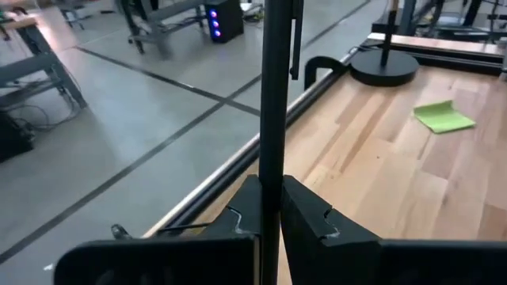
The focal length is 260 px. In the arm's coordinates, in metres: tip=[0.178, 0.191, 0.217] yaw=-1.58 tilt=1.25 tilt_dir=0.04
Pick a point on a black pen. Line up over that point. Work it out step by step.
Black pen: pixel (276, 94)
Spot straight below the gripper: (278, 189)
Offset right in the image ~ 0.003 m
Offset up in the image ~ 0.007 m
Image right, in the arm's axes = (cos(yaw), sin(yaw)) = (cos(-1.58), sin(-1.58)) = (-0.009, -1.000)
Image up, in the arm's axes = (-sin(yaw), cos(yaw)) = (1.000, -0.009)
Move = offset right * image right + offset up * image up = 0.003 * (-0.009, -1.000) + 0.007 * (1.000, -0.009) = (0.007, -0.003) m
New position = tip + move = (0.178, 0.191) + (0.007, -0.003) = (0.185, 0.188) m
Distance to move = sqrt(0.007**2 + (-0.003)**2) = 0.008 m
Lined up before moving (within 0.02 m)? 0.008 < 0.02, so yes
